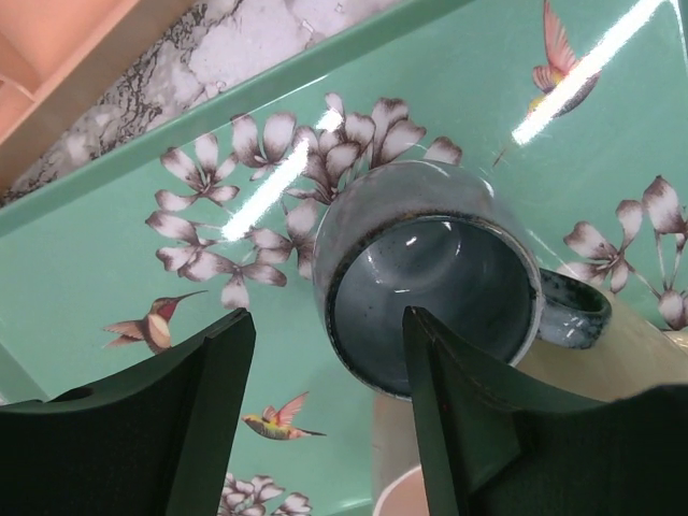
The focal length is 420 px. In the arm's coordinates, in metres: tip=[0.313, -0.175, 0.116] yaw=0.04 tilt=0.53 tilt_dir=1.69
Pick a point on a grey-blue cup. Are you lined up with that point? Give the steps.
Grey-blue cup: pixel (419, 233)
Going straight down, the gripper lands at: (329, 307)
Offset right in the image ~ 0.042 m
Offset up in the image ~ 0.007 m
Image right, in the arm's axes = (cos(yaw), sin(yaw)) = (cos(0.04), sin(0.04)) = (0.999, 0.040)
Image up, in the arm's axes = (-sin(yaw), cos(yaw)) = (-0.040, 0.999)
Move = offset right * image right + offset up * image up = 0.042 * (0.999, 0.040) + 0.007 * (-0.040, 0.999) = (0.042, 0.009) m
New position = tip + move = (0.313, -0.175) + (0.042, 0.009) = (0.355, -0.166) m
Distance to move = sqrt(0.042**2 + 0.009**2) = 0.043 m
Lined up (within 0.02 m)? 0.043 >= 0.02, so no
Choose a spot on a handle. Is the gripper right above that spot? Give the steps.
Handle: pixel (576, 314)
Going straight down, the gripper lands at: (329, 307)
Offset right in the image ~ 0.096 m
Offset up in the image ~ -0.007 m
Image right, in the arm's axes = (cos(yaw), sin(yaw)) = (cos(0.04), sin(0.04)) = (0.999, 0.040)
Image up, in the arm's axes = (-sin(yaw), cos(yaw)) = (-0.040, 0.999)
Move = offset right * image right + offset up * image up = 0.096 * (0.999, 0.040) + (-0.007) * (-0.040, 0.999) = (0.096, -0.003) m
New position = tip + move = (0.313, -0.175) + (0.096, -0.003) = (0.409, -0.178) m
Distance to move = sqrt(0.096**2 + (-0.003)**2) = 0.096 m
Lined up (within 0.02 m)? 0.096 >= 0.02, so no
